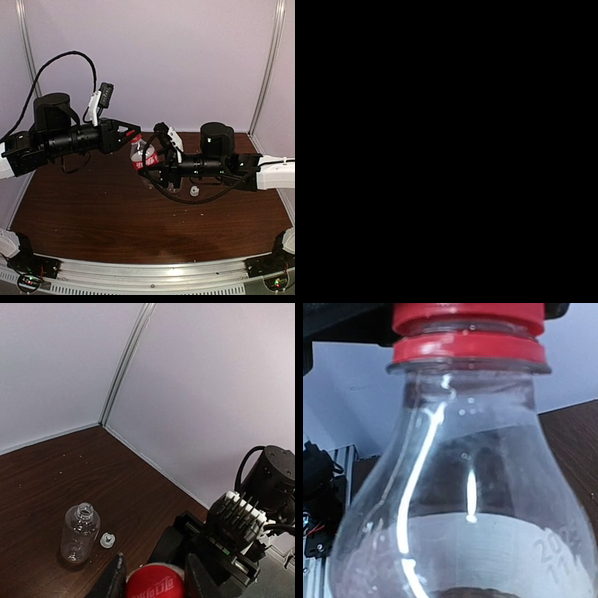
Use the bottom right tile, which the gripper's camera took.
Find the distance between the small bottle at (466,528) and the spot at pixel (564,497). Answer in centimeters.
Around 2.4 cm, point to point.

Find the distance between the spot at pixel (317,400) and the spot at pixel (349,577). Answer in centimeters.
Around 63.9 cm, point to point.

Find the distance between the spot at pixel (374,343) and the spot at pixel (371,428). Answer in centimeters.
Around 59.6 cm, point to point.

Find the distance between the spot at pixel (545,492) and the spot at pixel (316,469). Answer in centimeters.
Around 44.4 cm, point to point.

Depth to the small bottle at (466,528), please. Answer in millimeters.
Estimated at 57 mm.

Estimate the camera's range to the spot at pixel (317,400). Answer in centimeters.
It's about 62.4 cm away.

